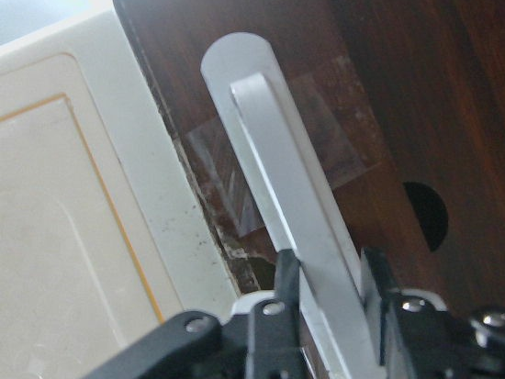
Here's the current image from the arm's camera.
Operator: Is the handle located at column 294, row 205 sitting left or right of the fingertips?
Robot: Left
